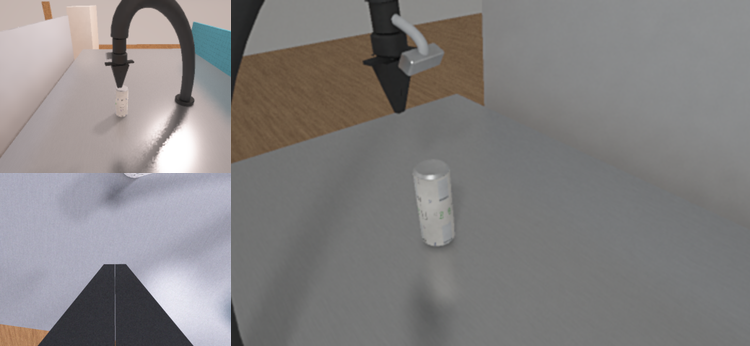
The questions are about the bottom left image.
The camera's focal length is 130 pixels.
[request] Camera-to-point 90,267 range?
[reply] 31.5cm.
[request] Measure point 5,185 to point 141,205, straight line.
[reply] 24.0cm.
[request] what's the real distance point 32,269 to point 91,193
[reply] 21.9cm.
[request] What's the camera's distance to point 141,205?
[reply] 25.0cm.
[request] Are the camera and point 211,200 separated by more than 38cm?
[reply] Nope.
